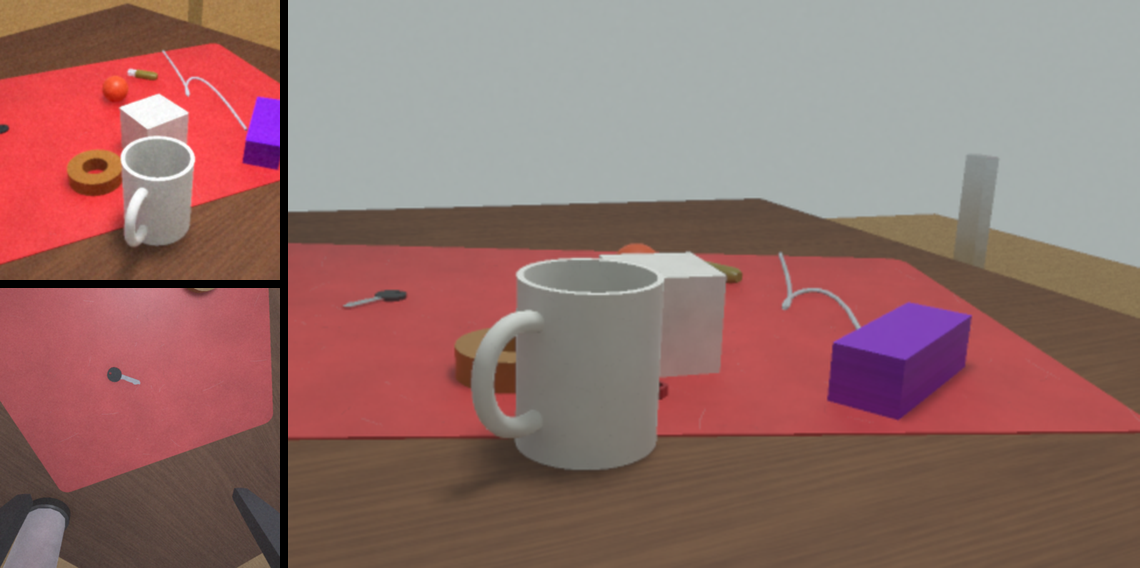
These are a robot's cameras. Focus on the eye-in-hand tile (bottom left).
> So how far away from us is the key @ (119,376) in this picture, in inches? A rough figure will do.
13 in
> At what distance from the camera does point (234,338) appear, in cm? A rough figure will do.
34 cm
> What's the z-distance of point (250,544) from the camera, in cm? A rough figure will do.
58 cm
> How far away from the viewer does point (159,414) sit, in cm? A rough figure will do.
38 cm
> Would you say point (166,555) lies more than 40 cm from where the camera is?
yes
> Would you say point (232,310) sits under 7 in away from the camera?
no
